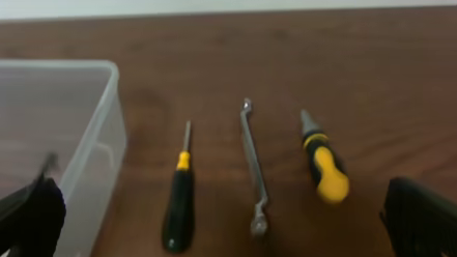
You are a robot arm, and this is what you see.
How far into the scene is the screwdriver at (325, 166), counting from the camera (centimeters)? approx. 30.7 cm
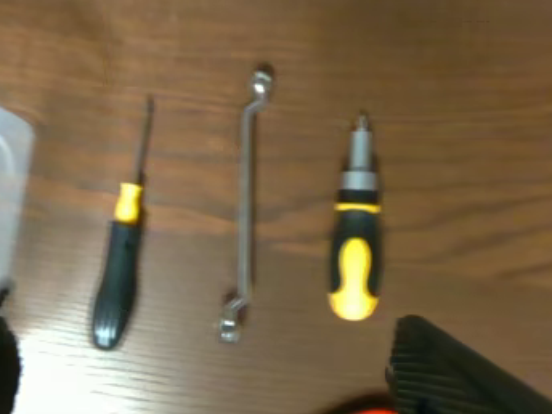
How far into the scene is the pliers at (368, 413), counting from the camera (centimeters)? approx. 31.4 cm
